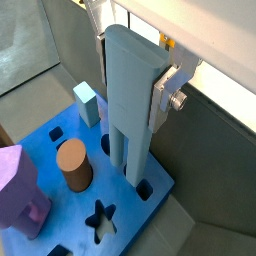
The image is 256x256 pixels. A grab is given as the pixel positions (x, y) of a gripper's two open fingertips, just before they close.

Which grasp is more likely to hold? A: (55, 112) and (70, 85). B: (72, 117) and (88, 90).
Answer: B

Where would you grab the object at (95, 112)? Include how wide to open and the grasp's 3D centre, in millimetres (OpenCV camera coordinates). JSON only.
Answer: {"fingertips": [[76, 116], [97, 99]], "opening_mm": 49, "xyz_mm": [-72, -29, 301]}

